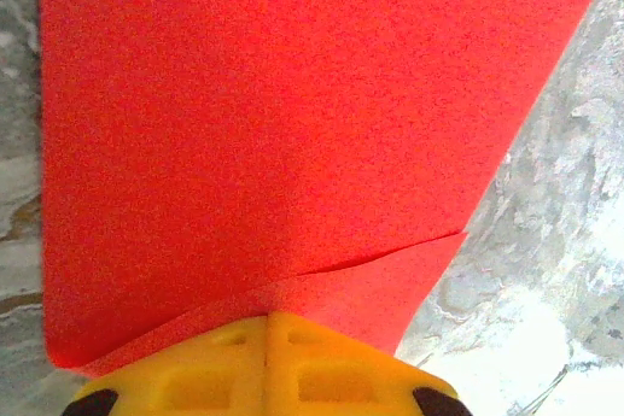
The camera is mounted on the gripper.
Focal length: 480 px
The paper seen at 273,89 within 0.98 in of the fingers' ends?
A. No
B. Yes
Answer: A
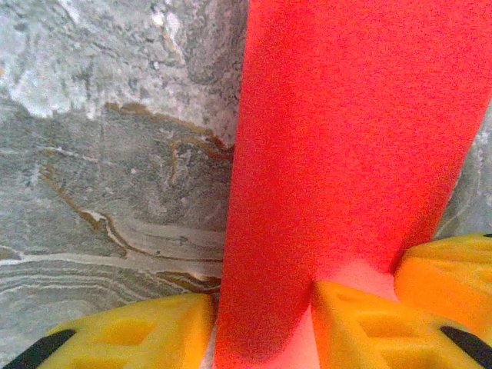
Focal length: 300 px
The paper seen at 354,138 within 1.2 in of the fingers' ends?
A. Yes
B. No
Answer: B
